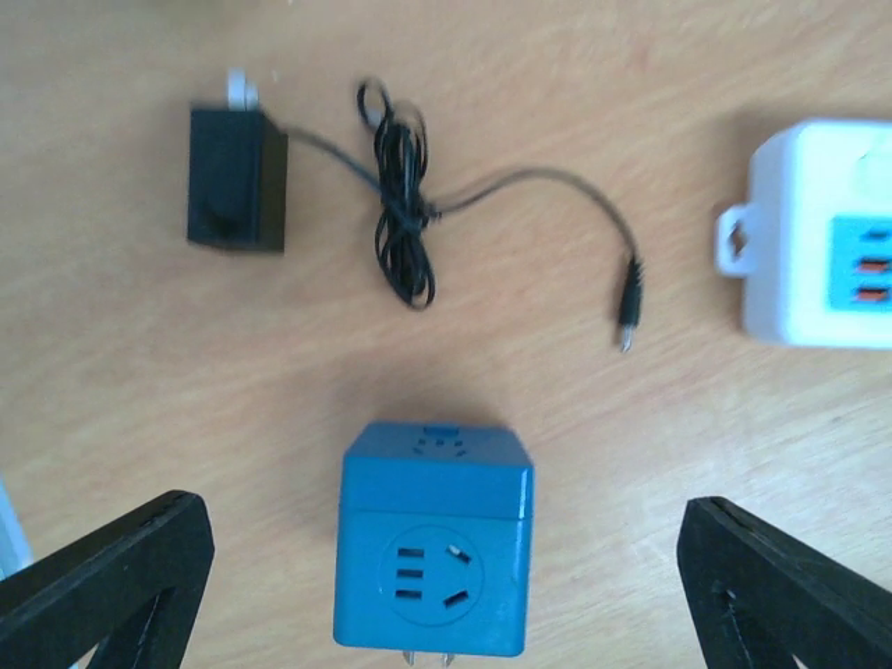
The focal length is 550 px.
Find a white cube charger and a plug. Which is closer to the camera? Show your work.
White cube charger: pixel (806, 244), depth ≈ 18.8 cm
Plug: pixel (435, 519), depth ≈ 16.2 cm
Depths: 16.2 < 18.8
Closer: plug
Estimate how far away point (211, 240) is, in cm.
18.7
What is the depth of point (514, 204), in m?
0.219
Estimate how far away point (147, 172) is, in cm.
22.1
